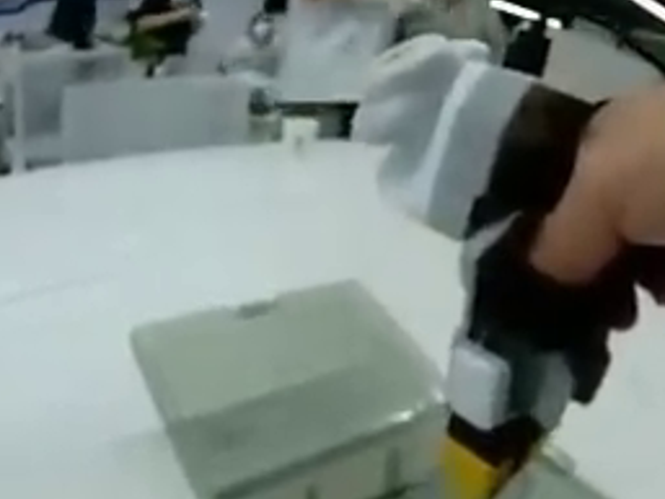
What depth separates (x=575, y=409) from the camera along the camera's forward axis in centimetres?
37.8

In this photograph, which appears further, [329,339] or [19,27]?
[19,27]

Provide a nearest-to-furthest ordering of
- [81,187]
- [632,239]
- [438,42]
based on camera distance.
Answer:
[632,239] → [438,42] → [81,187]

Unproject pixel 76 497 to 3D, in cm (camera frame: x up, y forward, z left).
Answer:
(-13.1, 27.0, 15.4)

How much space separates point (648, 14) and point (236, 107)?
463.8cm

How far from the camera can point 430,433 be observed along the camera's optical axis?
29.7 cm

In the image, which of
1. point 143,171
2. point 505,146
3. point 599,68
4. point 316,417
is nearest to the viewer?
point 505,146

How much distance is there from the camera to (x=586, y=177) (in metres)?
0.154

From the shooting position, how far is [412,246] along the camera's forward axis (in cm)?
68.7

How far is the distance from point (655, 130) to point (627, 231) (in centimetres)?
3.2

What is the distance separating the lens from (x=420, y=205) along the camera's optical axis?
197 millimetres

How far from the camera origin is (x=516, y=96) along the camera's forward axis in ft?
0.559

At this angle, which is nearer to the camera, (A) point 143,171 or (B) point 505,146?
(B) point 505,146

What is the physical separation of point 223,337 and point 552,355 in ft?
0.680

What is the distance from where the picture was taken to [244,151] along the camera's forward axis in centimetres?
121.0

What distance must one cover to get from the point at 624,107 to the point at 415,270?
0.467 m

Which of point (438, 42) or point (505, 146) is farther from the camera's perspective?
point (438, 42)

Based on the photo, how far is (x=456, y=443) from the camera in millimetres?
208

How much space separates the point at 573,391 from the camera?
0.186 meters

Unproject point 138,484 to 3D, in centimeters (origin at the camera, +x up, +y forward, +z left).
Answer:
(-12.8, 28.5, 11.8)

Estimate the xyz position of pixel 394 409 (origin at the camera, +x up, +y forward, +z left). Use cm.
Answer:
(-9.2, 30.7, -3.5)

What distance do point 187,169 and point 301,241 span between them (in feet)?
1.498

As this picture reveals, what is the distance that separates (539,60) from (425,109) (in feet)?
0.172
